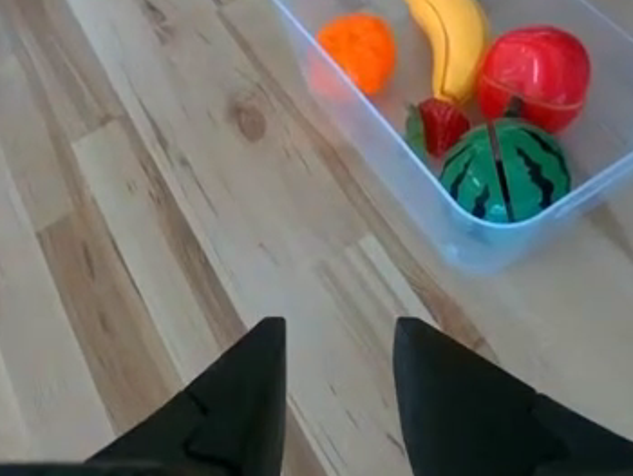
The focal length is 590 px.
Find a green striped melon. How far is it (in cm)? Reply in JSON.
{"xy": [503, 187], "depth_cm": 27.6}
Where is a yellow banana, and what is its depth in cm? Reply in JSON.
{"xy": [447, 13], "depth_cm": 33.4}
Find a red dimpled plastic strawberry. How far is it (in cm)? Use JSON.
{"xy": [440, 123], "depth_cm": 32.6}
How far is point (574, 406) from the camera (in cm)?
28.1
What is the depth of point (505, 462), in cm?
6.3
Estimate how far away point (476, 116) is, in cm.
33.9
